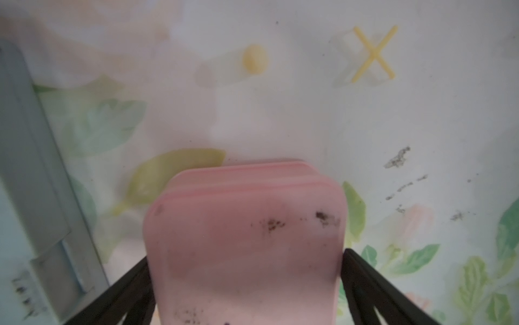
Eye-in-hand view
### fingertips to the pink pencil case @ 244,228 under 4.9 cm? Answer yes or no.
Yes.

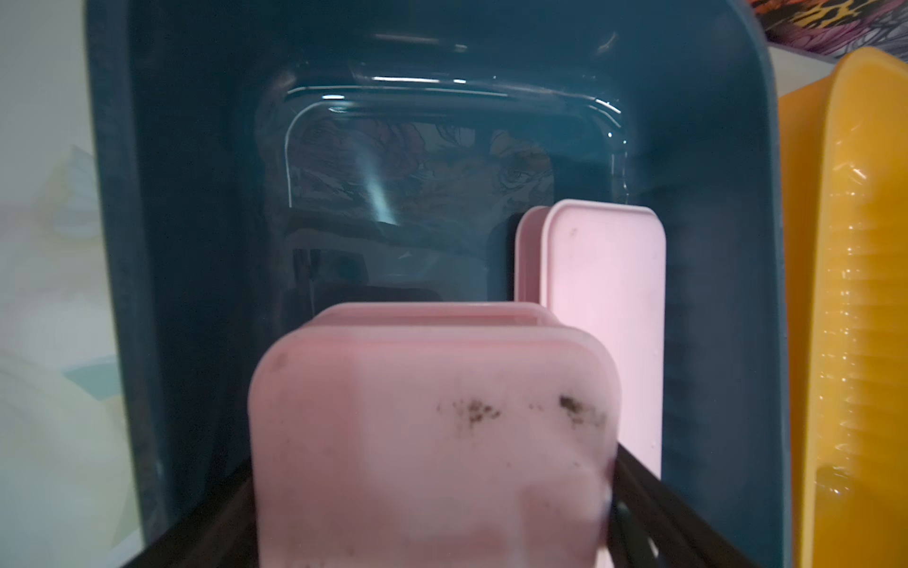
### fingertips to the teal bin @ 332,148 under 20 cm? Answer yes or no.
Yes.

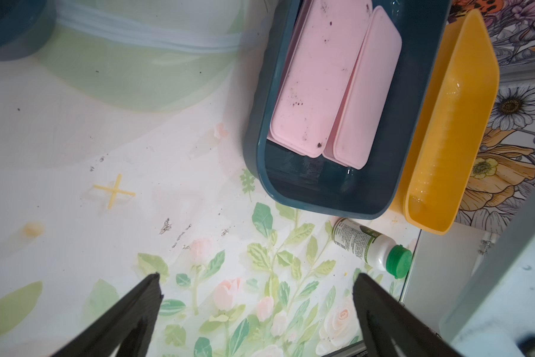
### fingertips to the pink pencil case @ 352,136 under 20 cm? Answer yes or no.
No.

